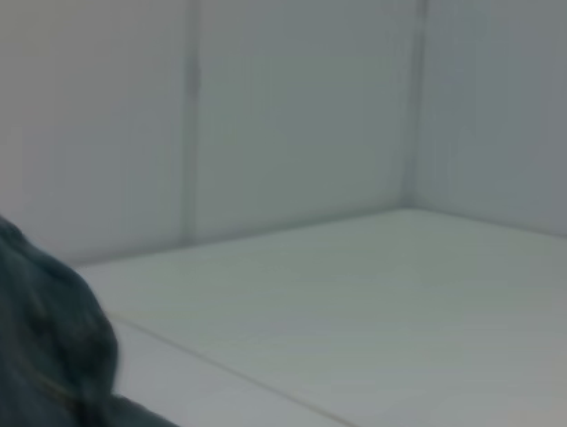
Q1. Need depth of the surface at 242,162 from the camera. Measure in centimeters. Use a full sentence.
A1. The distance from the camera to the surface at 242,162 is 91.4 centimetres.

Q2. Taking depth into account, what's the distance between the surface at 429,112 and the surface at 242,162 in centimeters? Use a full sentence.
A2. In the real scene, the surface at 429,112 and the surface at 242,162 are separated by 32.3 centimetres, point to point.

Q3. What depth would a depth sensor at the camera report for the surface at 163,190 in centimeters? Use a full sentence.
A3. The z-distance from the camera to the surface at 163,190 is 85.8 centimetres.

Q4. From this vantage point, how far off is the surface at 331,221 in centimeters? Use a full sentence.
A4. The photo places the surface at 331,221 at a depth of 105.6 centimetres.

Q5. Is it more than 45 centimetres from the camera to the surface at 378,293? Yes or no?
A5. Yes

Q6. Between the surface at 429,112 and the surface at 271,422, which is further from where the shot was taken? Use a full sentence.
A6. Of the surface at 271,422 and the surface at 429,112, the one sitting further away is the surface at 429,112.

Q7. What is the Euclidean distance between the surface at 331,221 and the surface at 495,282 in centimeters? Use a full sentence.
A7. Between the surface at 331,221 and the surface at 495,282, the distance is 27.1 centimetres.

